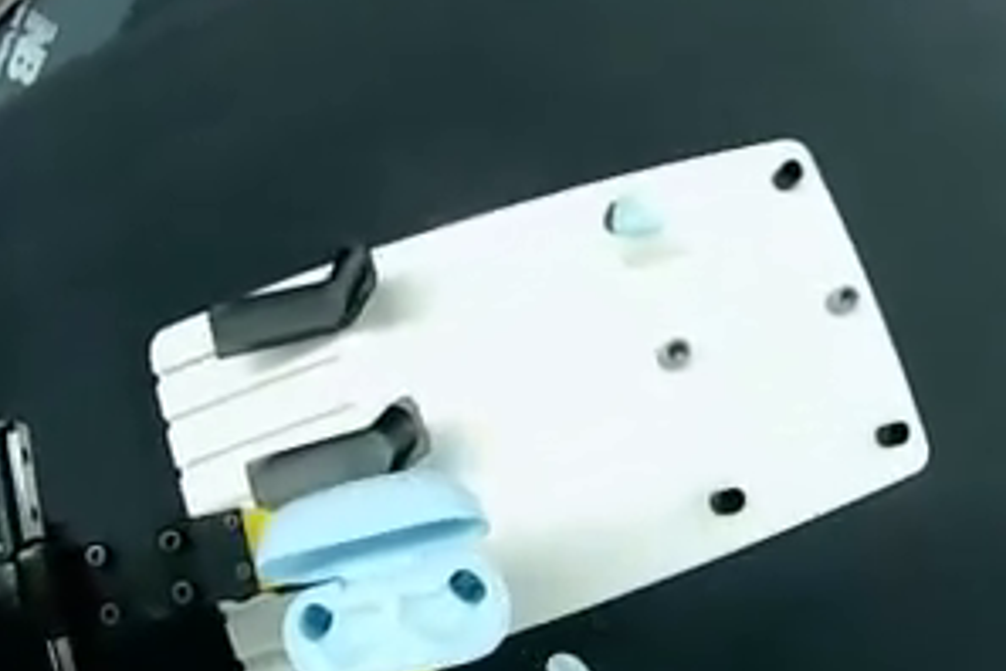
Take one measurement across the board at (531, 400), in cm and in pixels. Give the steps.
True span: about 15.9 cm
Endpoints: (468, 220), (602, 600)
Span in pixels = sqrt((602 - 468)^2 + (600 - 220)^2) = 403 px
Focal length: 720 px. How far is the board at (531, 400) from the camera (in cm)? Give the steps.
Depth = focal length * true span / span in pixels = 720 * 15.9 / 403 = 28.4 cm
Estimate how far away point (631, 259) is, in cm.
28.0
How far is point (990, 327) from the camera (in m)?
0.302
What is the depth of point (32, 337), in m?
0.262
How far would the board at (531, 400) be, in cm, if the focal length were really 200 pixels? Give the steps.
Depth = focal length * true span / span in pixels = 200 * 15.9 / 403 = 7.9 cm
